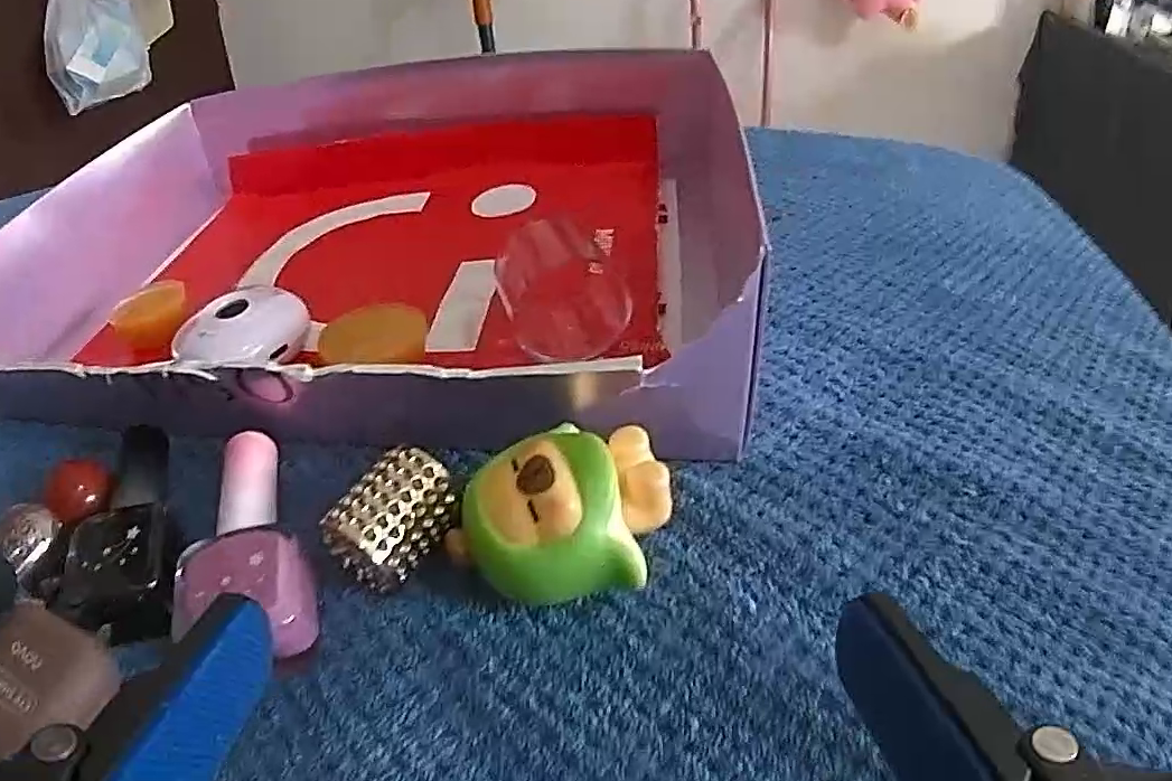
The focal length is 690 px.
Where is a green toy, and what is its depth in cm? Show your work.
Pixel: (559, 511)
Edge pixels: (461, 514), (671, 514)
Apparent size = 671 - 461 = 210 px
Real size ~ 4.8 cm
Depth = focal length * real size / apparent size = 690 * 4.8 / 210 = 15.8 cm
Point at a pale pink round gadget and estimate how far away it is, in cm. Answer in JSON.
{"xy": [254, 325], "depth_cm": 22.4}
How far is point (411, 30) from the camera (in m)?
1.295
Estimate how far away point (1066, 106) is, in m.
0.986
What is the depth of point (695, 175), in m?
0.326
